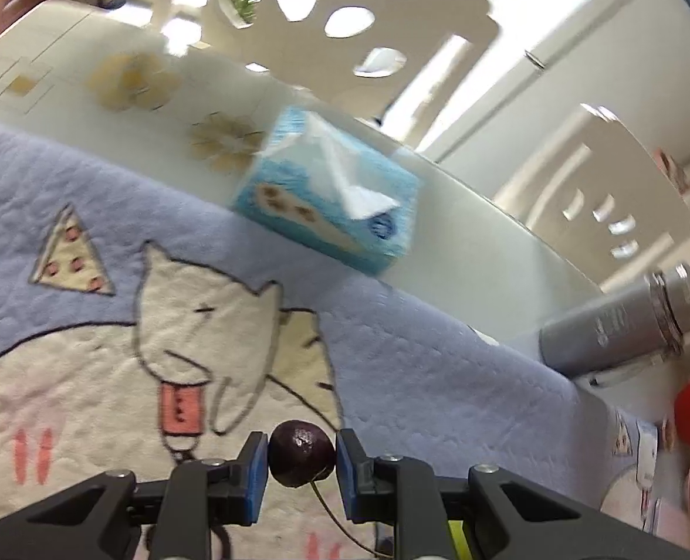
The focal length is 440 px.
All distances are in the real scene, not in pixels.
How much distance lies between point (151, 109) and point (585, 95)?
0.922 metres

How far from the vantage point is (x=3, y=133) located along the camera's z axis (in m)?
0.225

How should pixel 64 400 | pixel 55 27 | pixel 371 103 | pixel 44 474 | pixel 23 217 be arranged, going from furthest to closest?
pixel 371 103
pixel 55 27
pixel 23 217
pixel 64 400
pixel 44 474

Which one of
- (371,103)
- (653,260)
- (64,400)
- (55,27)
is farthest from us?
(653,260)

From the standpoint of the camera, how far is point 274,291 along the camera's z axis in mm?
280

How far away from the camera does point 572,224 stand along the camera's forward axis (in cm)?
61.1

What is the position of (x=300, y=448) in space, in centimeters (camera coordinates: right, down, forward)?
(-1.4, 5.4, 13.3)

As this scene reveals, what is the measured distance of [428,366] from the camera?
1.049 feet

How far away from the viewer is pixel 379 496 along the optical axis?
9.8 centimetres

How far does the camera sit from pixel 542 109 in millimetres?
913

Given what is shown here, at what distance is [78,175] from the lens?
0.792ft

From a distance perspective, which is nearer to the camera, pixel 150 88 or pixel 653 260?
pixel 150 88

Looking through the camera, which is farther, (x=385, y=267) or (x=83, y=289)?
(x=385, y=267)

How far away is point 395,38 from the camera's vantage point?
442 millimetres

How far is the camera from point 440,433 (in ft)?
1.006

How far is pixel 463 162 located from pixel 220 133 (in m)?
0.906

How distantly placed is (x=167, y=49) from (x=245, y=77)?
85 millimetres

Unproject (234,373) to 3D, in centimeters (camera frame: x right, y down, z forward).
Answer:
(-6.6, 5.5, 25.0)

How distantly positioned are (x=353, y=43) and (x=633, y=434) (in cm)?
56.7

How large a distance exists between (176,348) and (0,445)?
0.389ft

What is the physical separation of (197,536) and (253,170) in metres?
0.264

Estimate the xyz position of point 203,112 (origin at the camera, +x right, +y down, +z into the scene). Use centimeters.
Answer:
(-12.0, -15.2, 35.4)
